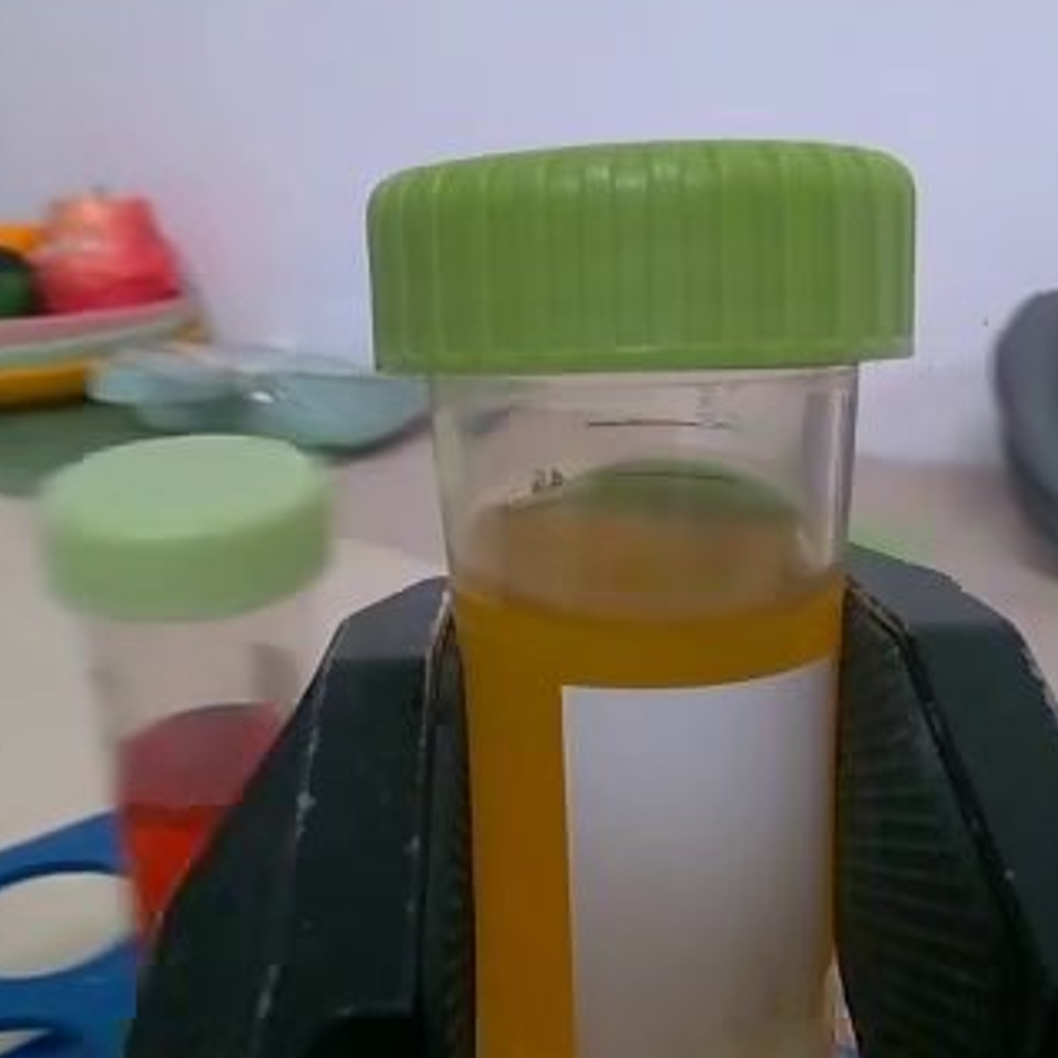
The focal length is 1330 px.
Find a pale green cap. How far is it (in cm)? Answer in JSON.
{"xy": [211, 524], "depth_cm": 14.5}
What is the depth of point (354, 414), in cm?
57.0
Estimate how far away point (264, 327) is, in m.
0.712
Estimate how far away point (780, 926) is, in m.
0.082
